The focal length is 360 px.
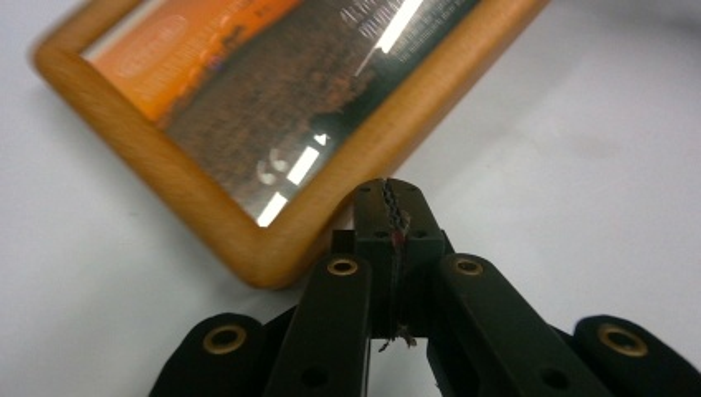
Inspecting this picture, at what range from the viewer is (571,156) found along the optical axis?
0.496 feet

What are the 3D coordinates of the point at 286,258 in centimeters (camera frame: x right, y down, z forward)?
(-1.8, 1.7, 10.3)

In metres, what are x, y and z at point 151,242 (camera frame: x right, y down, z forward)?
(-0.066, 0.014, 0.119)

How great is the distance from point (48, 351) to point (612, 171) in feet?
0.686

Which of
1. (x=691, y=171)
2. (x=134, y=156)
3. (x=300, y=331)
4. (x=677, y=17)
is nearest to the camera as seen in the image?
(x=300, y=331)

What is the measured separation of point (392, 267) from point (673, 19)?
0.242 m

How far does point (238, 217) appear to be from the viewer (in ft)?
0.343

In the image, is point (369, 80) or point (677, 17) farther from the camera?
point (677, 17)

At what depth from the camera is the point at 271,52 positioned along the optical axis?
0.121 m

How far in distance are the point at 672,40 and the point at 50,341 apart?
30.3cm

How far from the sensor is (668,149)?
157 millimetres

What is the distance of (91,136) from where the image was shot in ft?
0.442

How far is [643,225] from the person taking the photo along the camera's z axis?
0.454ft

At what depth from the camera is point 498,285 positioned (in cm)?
6.7

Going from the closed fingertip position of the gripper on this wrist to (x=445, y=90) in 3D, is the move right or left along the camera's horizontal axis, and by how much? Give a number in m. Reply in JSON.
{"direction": "right", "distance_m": 0.021}

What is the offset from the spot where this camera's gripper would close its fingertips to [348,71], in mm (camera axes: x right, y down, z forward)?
(-11, -44, 7)

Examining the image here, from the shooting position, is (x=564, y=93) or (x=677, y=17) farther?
(x=677, y=17)

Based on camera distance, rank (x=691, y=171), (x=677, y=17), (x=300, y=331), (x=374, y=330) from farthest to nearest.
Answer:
(x=677, y=17) → (x=691, y=171) → (x=374, y=330) → (x=300, y=331)

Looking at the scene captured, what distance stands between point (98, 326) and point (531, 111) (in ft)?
0.600

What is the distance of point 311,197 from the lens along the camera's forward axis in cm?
10.7

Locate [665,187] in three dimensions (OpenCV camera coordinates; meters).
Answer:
(0.130, -0.005, 0.148)

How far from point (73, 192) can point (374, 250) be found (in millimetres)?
113

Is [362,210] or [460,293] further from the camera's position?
[362,210]

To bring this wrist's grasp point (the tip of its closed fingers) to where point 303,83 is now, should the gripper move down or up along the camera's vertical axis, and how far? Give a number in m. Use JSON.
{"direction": "up", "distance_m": 0.040}

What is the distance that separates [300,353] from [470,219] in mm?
97

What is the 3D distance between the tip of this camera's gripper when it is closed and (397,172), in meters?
0.032

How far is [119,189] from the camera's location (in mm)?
126
